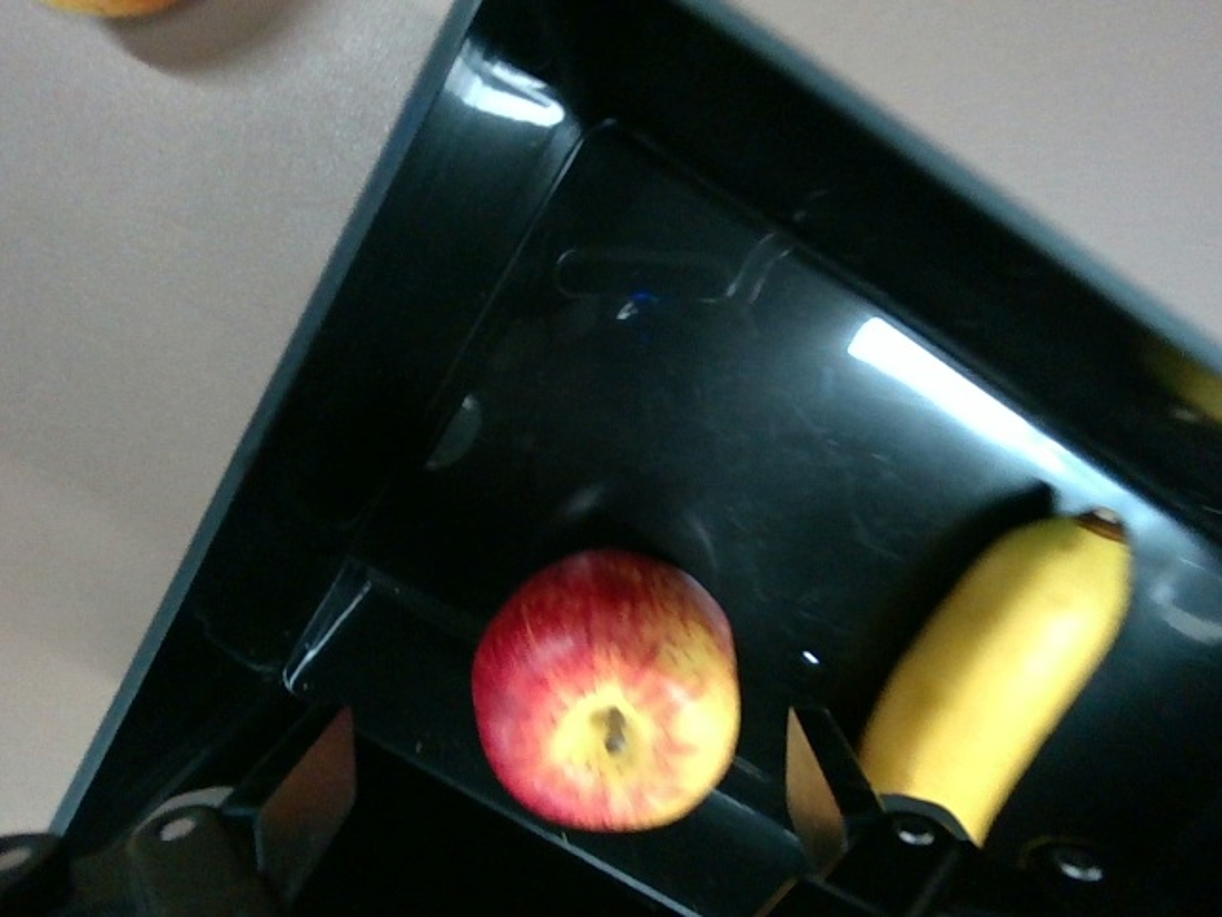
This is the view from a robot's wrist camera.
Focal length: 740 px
> A list of the two items meant to run from right to left was accidentally written left to right. Which item heads that mistaken list, the banana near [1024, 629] or the apple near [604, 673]? Answer in JSON.
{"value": "the apple"}
> Which direction word would guide someone correctly about where the banana is relative to the apple, left or right? Answer in JSON.
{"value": "right"}
